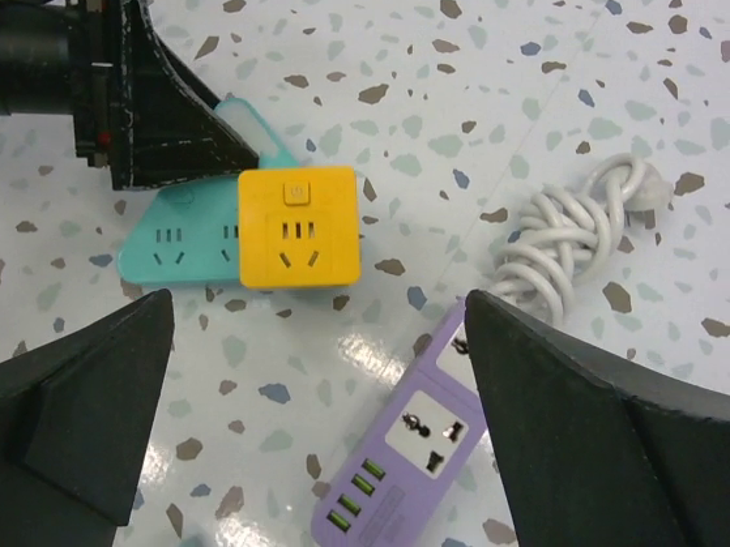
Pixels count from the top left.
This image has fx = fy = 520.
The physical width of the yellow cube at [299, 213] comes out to 5.8 cm.
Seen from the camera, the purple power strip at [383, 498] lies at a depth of 26.3 cm.
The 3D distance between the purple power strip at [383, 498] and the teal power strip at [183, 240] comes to 18.3 cm.
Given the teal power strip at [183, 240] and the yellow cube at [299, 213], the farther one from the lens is the teal power strip.
